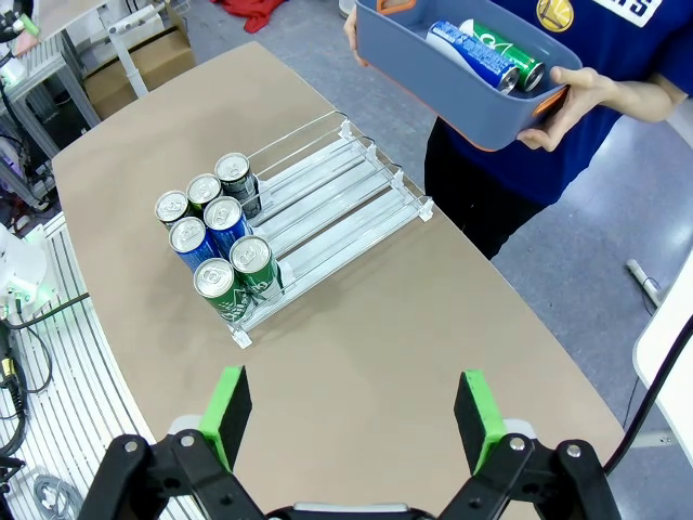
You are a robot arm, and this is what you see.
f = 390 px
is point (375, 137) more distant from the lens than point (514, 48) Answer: Yes
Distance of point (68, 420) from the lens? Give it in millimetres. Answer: 621 millimeters
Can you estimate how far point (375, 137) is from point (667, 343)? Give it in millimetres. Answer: 1584 millimeters
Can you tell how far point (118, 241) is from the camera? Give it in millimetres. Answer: 633 millimeters
